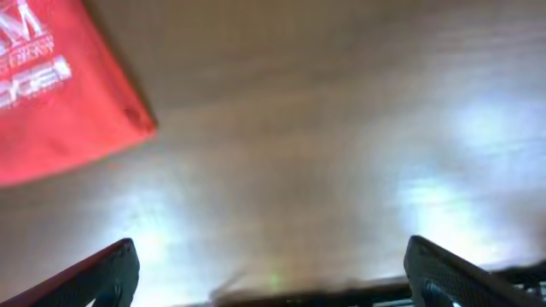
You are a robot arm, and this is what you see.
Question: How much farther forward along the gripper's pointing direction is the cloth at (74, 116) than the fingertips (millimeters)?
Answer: 182 millimeters

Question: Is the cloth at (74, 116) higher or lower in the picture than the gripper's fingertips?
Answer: higher

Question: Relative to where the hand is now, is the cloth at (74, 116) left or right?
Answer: left

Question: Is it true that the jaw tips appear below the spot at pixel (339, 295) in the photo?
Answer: no

